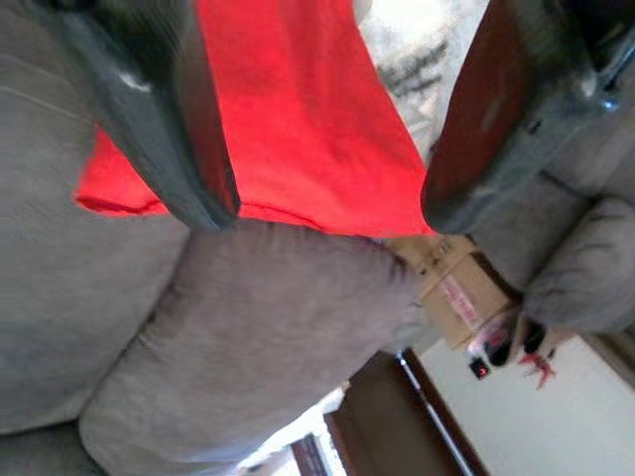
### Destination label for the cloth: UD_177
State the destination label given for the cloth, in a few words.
UD_177

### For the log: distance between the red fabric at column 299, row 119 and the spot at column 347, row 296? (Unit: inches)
approximately 7.2 inches

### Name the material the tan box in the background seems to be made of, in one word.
Cardboard

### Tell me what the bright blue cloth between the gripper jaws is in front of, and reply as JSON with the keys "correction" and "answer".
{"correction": "The cloth is red, not blue.", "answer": "a grey-brown couch with cushions"}

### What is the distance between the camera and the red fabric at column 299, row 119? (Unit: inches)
approximately 13.3 inches

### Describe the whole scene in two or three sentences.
A bright red cloth is between the two dark jaws of a gripper, in front of a grey-brown couch with cushions. The view is tilted, and a cardboard box and some small items are in the background. A dark brown piece of furniture and a pale floor or wall are near the bottom.

